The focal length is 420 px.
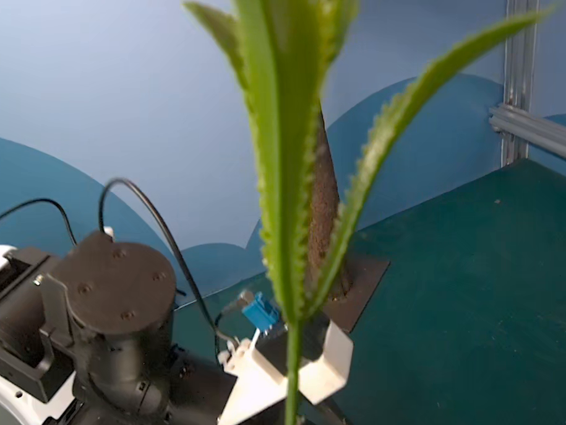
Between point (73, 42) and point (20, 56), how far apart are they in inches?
2.78

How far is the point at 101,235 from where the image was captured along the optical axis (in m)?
0.241

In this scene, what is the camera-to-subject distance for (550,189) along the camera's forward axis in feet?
2.487

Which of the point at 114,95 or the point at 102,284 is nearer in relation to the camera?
the point at 102,284

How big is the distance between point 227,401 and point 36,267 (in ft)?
0.520

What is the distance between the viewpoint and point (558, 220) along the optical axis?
2.249 ft

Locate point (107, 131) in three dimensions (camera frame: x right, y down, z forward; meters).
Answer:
(-0.262, -0.112, 0.622)

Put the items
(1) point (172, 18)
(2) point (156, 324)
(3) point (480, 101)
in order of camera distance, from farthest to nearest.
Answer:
1. (3) point (480, 101)
2. (1) point (172, 18)
3. (2) point (156, 324)

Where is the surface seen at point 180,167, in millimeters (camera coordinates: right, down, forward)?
(-165, -67, 674)

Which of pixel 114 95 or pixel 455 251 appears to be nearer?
pixel 114 95

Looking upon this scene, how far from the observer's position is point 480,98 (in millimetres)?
772

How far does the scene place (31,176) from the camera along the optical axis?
2.015 feet

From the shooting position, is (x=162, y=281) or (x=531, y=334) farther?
(x=531, y=334)

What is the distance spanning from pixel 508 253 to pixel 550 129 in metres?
0.241

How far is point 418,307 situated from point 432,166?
0.967 ft

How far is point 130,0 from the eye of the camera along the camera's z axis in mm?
565

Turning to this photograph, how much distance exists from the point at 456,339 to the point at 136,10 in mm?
594

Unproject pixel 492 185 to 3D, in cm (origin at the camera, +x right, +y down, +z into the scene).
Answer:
(40.3, -4.7, 81.0)

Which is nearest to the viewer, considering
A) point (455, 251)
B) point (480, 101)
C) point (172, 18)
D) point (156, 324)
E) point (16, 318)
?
point (156, 324)

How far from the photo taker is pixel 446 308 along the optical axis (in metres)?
0.592

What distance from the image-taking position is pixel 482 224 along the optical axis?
2.365 feet

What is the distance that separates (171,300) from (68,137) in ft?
1.588

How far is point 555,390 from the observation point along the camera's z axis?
1.522ft
